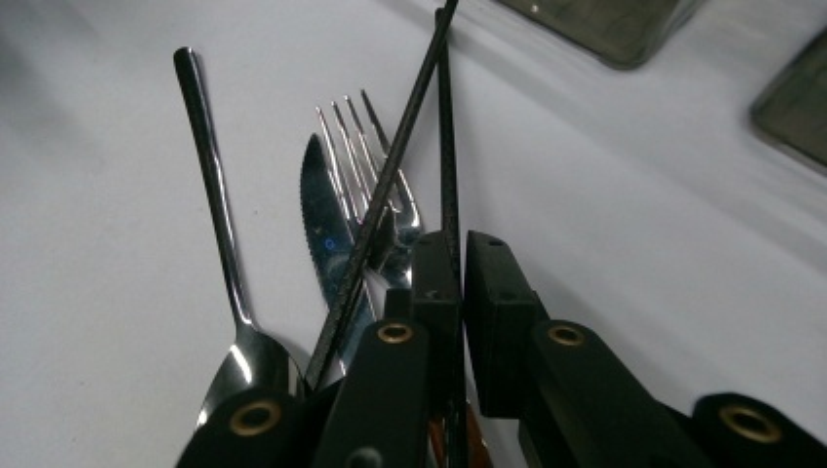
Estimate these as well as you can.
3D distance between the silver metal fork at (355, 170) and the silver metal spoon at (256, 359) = 7.2 centimetres
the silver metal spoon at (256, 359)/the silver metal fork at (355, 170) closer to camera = The silver metal spoon
